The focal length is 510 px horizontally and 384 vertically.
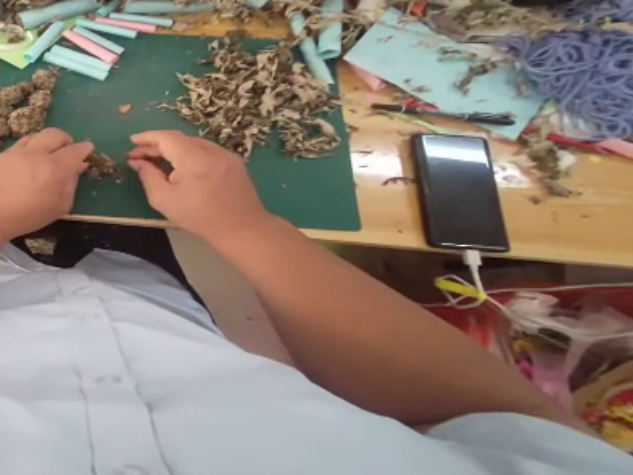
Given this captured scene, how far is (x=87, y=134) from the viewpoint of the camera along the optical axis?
1.622 ft

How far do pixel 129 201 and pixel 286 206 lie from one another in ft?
0.533

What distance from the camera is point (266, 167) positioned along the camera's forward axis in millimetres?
600

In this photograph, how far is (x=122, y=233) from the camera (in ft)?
2.135

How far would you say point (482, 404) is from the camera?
452mm

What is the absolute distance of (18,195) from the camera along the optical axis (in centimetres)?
38.3

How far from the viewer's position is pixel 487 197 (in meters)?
0.699

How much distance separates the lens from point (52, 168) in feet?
1.299

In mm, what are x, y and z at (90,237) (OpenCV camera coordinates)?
(-254, 9, 651)

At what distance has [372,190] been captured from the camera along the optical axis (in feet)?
2.145

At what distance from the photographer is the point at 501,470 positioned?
0.283 metres

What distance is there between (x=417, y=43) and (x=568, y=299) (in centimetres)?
74.1

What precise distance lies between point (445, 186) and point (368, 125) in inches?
4.25

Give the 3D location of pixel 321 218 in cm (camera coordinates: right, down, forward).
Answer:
(0.7, -2.5, 61.4)

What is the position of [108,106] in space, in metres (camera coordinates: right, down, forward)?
(-0.184, -0.180, 0.521)
